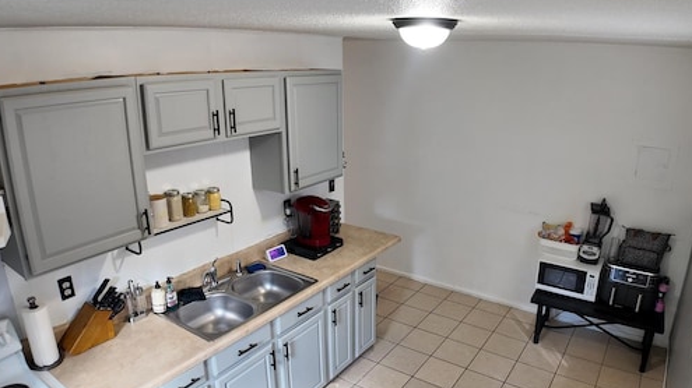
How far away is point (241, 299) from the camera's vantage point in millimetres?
3117

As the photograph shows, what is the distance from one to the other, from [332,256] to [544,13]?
8.55 ft

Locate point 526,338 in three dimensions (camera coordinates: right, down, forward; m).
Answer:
(1.55, 1.24, 4.13)

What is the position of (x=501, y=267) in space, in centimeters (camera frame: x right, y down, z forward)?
(147, 69, 459)

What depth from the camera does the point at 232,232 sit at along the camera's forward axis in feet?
11.3

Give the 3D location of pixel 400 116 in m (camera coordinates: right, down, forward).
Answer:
(0.53, -0.75, 4.82)

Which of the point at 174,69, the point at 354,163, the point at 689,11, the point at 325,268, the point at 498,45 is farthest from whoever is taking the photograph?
the point at 354,163

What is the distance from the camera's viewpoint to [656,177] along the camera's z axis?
3.61 m

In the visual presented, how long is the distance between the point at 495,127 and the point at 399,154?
1033mm

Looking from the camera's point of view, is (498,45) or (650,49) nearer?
(650,49)

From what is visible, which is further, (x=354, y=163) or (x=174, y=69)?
(x=354, y=163)

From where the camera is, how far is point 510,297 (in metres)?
4.62

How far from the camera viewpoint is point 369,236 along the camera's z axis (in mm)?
3948

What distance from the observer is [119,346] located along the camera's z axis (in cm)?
257

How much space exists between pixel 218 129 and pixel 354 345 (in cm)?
193

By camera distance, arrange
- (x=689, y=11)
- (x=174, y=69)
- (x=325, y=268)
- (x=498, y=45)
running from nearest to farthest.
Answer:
(x=689, y=11) → (x=174, y=69) → (x=325, y=268) → (x=498, y=45)

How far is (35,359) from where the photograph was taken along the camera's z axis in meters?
2.38

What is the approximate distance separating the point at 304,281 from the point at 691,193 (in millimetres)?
2883

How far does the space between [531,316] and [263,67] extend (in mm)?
3185

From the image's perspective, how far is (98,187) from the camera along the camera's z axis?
2.38 metres

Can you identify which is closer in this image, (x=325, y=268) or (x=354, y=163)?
(x=325, y=268)

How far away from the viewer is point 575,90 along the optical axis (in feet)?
12.7

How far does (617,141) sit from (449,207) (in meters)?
1.60
